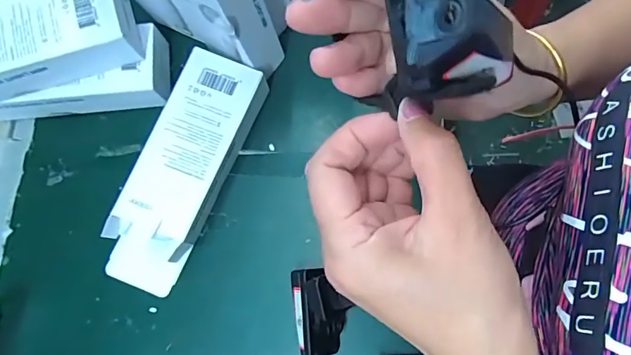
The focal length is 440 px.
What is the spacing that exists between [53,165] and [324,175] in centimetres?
35.0

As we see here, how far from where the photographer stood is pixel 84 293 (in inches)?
16.21

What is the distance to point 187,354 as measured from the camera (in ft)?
1.281

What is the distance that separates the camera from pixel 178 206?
1.259 feet

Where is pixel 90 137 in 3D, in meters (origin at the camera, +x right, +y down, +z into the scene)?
(-0.208, -0.037, 0.450)

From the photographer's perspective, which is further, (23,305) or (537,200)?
(23,305)

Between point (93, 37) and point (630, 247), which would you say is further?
point (93, 37)

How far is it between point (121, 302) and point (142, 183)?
10.7cm

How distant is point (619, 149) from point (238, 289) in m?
0.314

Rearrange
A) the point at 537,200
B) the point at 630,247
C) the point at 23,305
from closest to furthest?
the point at 630,247, the point at 537,200, the point at 23,305

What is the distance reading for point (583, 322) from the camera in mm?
181

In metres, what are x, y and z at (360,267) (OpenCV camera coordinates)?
(0.019, 0.037, 0.178)

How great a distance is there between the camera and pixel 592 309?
0.180m

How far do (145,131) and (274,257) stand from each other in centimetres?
17.2

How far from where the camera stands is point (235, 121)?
0.397m

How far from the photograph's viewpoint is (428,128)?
7.31 inches

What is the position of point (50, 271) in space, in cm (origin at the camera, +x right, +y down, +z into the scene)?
(-23.0, 8.4, 42.2)

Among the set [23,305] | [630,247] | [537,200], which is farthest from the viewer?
[23,305]

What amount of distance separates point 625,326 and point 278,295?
284 millimetres

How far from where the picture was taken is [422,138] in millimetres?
183

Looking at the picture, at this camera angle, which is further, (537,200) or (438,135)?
(537,200)

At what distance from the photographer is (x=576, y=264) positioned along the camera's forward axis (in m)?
0.198

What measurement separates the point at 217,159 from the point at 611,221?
0.980 ft
